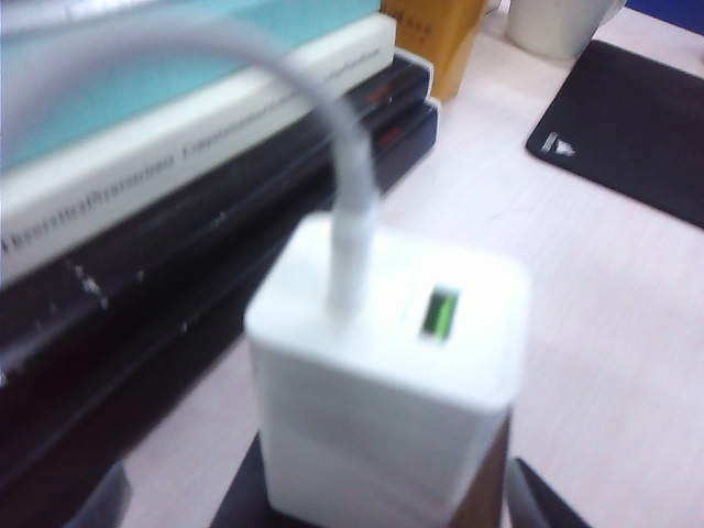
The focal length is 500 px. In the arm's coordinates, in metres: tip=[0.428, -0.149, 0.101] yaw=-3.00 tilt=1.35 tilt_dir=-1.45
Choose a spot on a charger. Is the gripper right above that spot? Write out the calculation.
Charger: at (388, 381)
Spot straight below the gripper: (312, 465)
Error right in the image ≈ 0.011 m
Error up in the image ≈ -0.003 m
Image right, in the arm's axes = (cos(yaw), sin(yaw)) = (cos(-3.00), sin(-3.00)) = (-0.990, -0.141)
Image up, in the arm's axes = (-sin(yaw), cos(yaw)) = (0.141, -0.990)
Move = error right * image right + error up * image up = 0.011 * (-0.990, -0.141) + (-0.003) * (0.141, -0.990) = (-0.011, 0.001) m
New position = tip + move = (0.428, -0.149) + (-0.011, 0.001) = (0.417, -0.148) m
Length of the move = sqrt((-0.011)^2 + 0.001^2) = 0.011 m
Lined up (within 0.02 m)? 0.011 < 0.02, so yes
